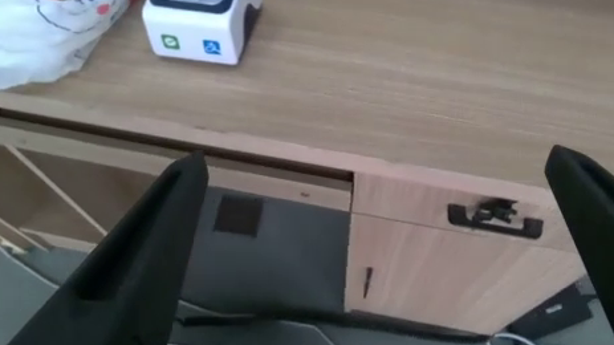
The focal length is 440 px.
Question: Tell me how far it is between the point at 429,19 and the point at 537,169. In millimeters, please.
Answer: 229 mm

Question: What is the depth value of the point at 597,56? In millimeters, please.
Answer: 485 mm

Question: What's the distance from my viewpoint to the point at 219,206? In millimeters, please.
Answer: 1198 mm

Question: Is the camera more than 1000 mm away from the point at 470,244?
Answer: No

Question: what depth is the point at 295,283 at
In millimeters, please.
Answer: 1083 mm

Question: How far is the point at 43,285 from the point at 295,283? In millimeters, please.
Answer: 632 mm

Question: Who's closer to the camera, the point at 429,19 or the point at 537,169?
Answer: The point at 537,169

